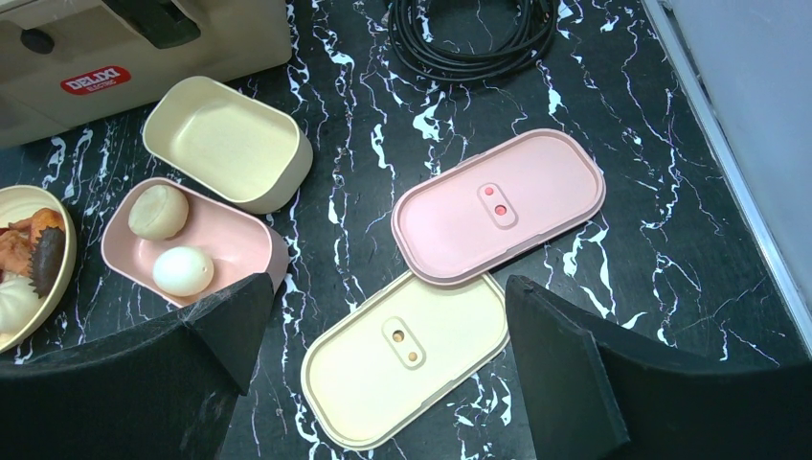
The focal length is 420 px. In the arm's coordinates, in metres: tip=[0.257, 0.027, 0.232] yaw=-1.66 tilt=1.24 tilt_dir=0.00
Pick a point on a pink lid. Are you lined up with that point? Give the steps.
Pink lid: pixel (526, 191)
Going straight down, the gripper lands at: (456, 342)
Offset right in the picture ~ 0.070 m
Offset up in the picture ~ 0.129 m
Picture right, in the arm's axes = (cos(yaw), sin(yaw)) = (cos(-1.66), sin(-1.66)) = (-0.089, -0.996)
Picture up, in the arm's axes = (-sin(yaw), cos(yaw)) = (0.996, -0.089)
Move = offset right * picture right + offset up * picture up = 0.070 * (-0.089, -0.996) + 0.129 * (0.996, -0.089) = (0.122, -0.081) m
Goal = tip + move = (0.257, 0.027) + (0.122, -0.081) = (0.379, -0.054) m
Distance to move = sqrt(0.122**2 + (-0.081)**2) = 0.146 m
Lined up (within 0.02 m)? 0.146 >= 0.02, so no
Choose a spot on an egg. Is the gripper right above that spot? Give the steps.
Egg: pixel (184, 265)
Going straight down, the gripper lands at: (456, 342)
Offset right in the picture ~ -0.239 m
Offset up in the picture ~ 0.070 m
Picture right, in the arm's axes = (cos(yaw), sin(yaw)) = (cos(-1.66), sin(-1.66)) = (-0.089, -0.996)
Picture up, in the arm's axes = (-sin(yaw), cos(yaw)) = (0.996, -0.089)
Move = offset right * picture right + offset up * picture up = -0.239 * (-0.089, -0.996) + 0.070 * (0.996, -0.089) = (0.091, 0.232) m
Goal = tip + move = (0.257, 0.027) + (0.091, 0.232) = (0.348, 0.259) m
Distance to move = sqrt(0.091**2 + 0.232**2) = 0.249 m
Lined up (within 0.02 m)? 0.249 >= 0.02, so no
